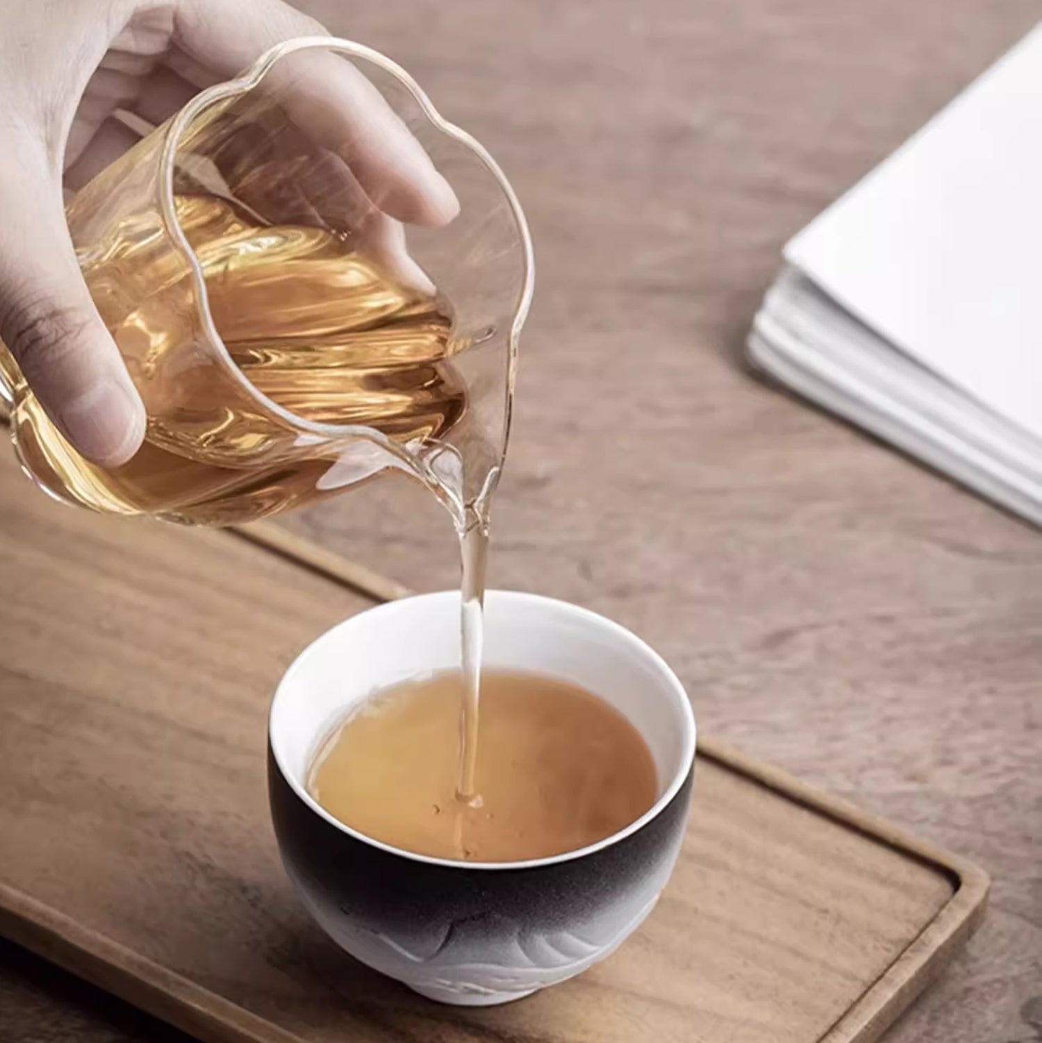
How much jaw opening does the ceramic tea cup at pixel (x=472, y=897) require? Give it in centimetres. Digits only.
7
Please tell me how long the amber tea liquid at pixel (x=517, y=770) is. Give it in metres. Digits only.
0.06
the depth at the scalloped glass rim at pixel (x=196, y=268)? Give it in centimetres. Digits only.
47
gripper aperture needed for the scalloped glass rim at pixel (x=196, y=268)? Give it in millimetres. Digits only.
75
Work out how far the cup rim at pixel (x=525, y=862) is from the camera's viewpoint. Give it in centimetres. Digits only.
49
